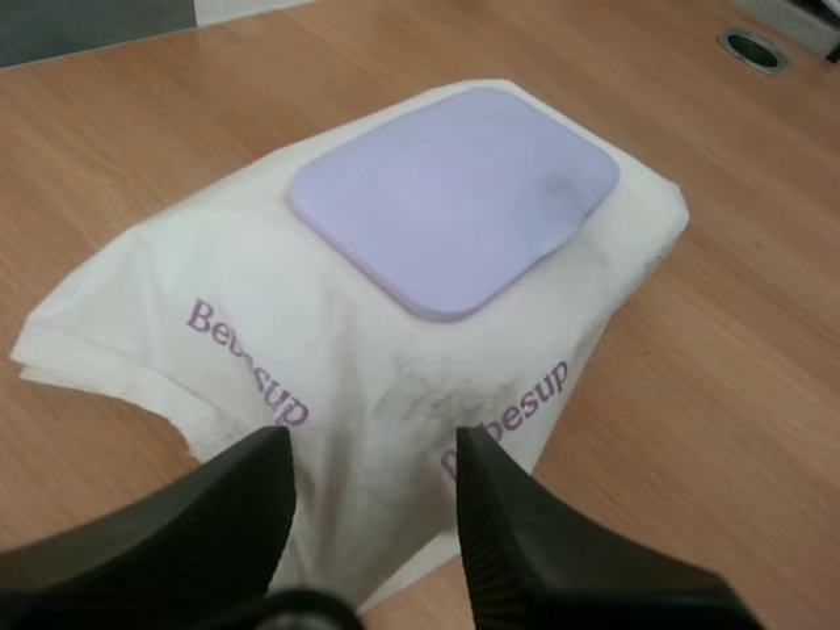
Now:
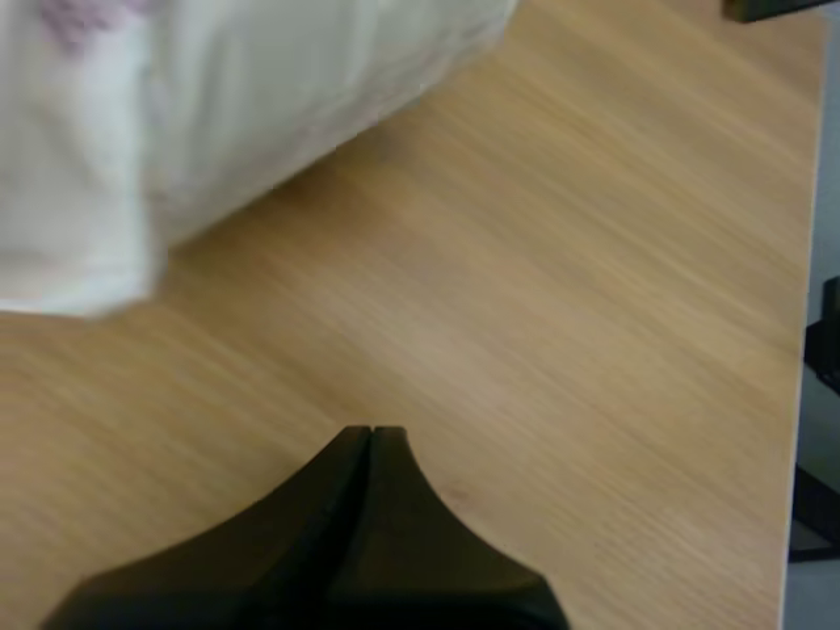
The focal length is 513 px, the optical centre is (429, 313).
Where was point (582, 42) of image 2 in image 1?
[702, 159]
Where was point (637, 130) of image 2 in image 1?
[754, 245]
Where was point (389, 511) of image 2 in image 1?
on the gripper
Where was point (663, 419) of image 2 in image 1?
[769, 533]
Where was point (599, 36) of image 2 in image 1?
[720, 154]
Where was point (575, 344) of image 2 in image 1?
[681, 443]
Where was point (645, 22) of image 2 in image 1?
[767, 143]
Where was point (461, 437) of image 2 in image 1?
hidden
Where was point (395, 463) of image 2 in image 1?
on the gripper
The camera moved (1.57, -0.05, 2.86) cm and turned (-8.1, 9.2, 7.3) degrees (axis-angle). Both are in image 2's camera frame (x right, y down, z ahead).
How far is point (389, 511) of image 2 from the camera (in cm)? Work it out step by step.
Match in image 1: it moves with the camera, so can't triangulate
Estimated depth ≈ 8.3 cm
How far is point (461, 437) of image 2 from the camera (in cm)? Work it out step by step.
Match in image 1: hidden, so can't triangulate
Estimated depth ≈ 17.3 cm
